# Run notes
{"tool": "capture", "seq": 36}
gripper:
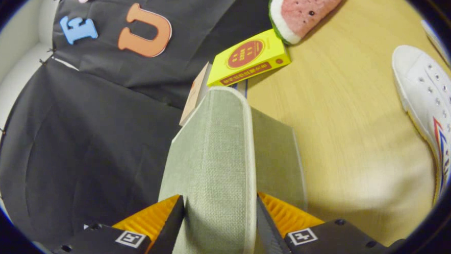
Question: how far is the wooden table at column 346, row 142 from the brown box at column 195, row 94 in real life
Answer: Close to 0.513 m.

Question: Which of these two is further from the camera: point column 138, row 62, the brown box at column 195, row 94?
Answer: Point column 138, row 62 is further away.

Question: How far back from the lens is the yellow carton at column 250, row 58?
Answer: I'd say 0.418 m.

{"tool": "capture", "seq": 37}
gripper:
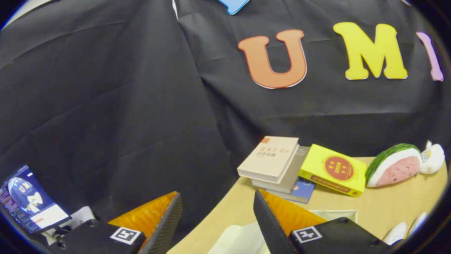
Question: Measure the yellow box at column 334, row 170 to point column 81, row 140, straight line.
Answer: Somewhere around 0.999 m.

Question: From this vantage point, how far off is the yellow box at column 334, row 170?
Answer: It's about 0.459 m away.

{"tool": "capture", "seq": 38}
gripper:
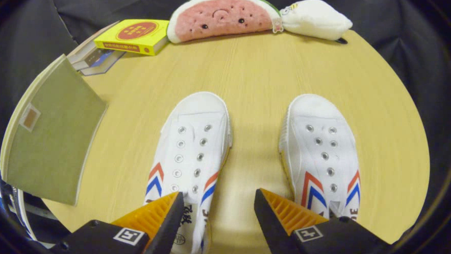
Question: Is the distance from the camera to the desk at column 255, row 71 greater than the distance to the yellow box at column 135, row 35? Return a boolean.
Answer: false

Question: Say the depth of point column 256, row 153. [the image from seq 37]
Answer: Looks like 0.645 m.

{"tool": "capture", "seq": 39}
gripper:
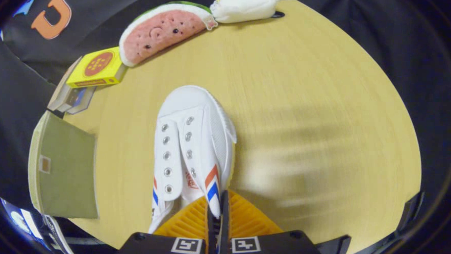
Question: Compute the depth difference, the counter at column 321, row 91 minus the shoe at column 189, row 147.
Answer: My estimate is 0.087 m.

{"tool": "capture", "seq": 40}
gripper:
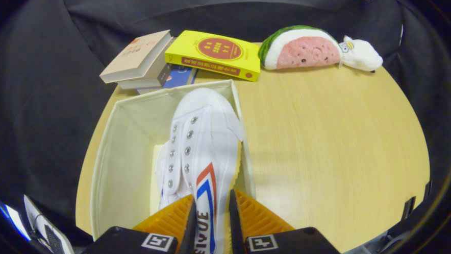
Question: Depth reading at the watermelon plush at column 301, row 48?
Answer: 0.383 m.

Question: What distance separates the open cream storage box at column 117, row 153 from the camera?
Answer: That's 0.210 m.

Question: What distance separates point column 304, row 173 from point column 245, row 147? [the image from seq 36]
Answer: They're about 0.150 m apart.

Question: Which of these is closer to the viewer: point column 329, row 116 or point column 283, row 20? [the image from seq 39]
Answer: Point column 329, row 116 is the nearer one.

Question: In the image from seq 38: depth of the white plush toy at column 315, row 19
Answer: Roughly 0.257 m.

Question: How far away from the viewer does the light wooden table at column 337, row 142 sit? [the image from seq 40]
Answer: I'd estimate 0.307 m.

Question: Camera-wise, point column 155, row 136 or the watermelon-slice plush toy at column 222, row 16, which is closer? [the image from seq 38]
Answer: Point column 155, row 136 is closer to the camera.

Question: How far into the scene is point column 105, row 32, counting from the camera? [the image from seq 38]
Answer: It's roughly 0.347 m from the lens.

